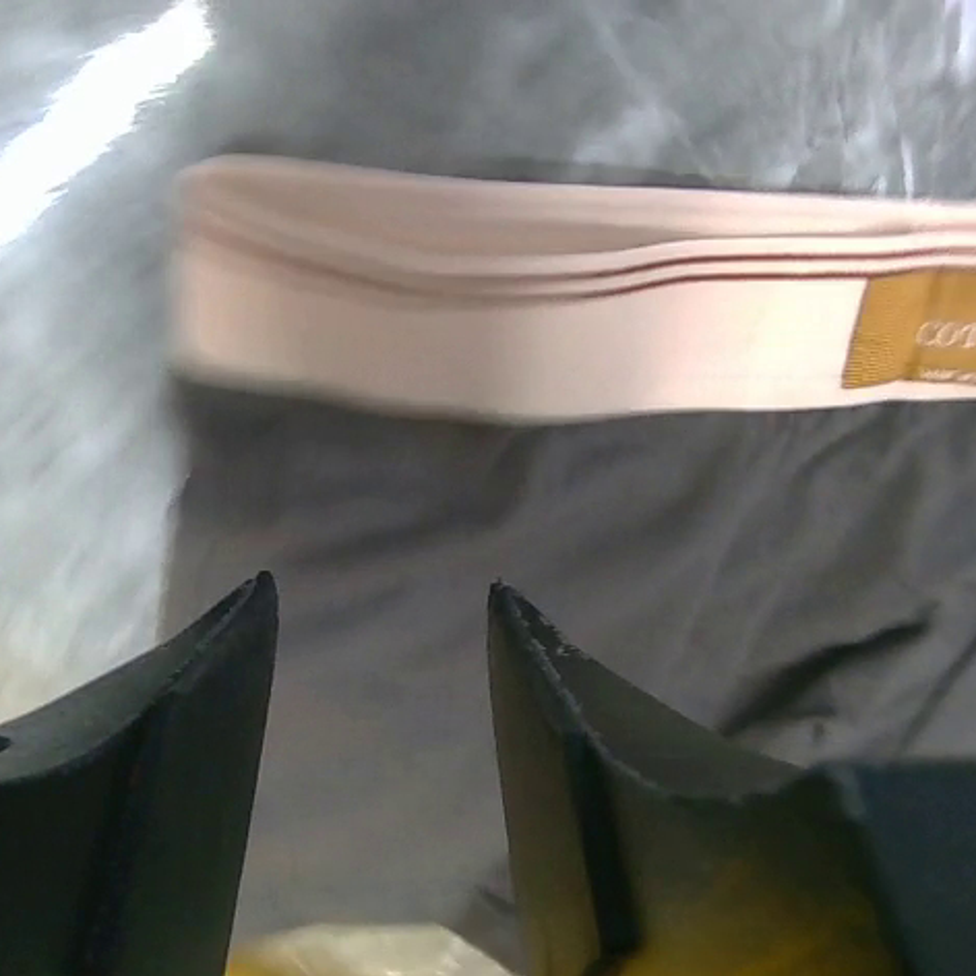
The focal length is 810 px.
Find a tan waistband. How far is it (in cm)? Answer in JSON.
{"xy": [389, 290], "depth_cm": 15.2}
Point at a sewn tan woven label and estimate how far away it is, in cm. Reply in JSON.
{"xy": [937, 325], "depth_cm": 16.6}
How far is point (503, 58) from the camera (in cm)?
13.4
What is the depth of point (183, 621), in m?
0.187
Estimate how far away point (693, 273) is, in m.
0.157
